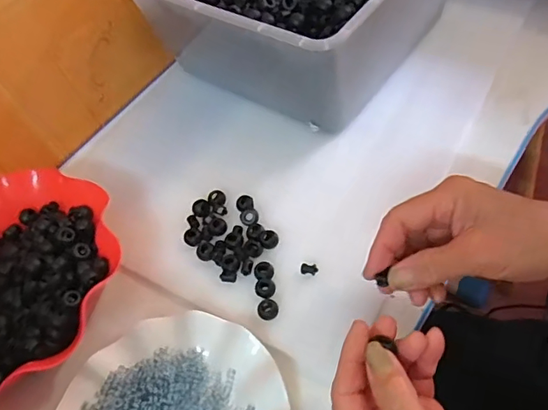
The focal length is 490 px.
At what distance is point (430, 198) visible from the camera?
31.6cm

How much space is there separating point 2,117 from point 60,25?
0.375 feet

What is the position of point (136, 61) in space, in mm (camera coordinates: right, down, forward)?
(-171, -179, 620)

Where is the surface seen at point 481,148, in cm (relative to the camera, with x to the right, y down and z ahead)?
(21.0, -5.7, 48.2)

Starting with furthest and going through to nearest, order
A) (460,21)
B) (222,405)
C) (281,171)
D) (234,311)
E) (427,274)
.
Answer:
(460,21)
(281,171)
(234,311)
(222,405)
(427,274)

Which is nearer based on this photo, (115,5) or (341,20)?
(341,20)

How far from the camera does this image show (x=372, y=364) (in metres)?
0.293

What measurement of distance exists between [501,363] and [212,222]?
308mm

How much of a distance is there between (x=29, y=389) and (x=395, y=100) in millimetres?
441

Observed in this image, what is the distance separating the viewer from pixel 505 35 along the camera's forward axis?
565 mm

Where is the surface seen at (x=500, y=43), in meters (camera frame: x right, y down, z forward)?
(0.265, -0.189, 0.559)

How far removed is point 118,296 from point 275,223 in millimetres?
162

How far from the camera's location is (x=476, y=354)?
458 mm

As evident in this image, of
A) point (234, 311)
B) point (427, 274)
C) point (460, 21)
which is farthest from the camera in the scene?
point (460, 21)

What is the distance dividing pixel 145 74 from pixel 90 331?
336 mm

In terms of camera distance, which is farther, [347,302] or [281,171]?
[281,171]

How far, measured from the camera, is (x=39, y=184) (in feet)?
1.665

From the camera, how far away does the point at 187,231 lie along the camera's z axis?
1.566ft

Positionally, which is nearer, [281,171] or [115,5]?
[281,171]

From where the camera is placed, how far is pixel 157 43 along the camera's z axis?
62.3 cm

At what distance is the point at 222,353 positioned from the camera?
1.327 feet

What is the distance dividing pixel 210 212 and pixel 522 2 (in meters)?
0.463

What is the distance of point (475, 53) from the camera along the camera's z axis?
1.804 ft
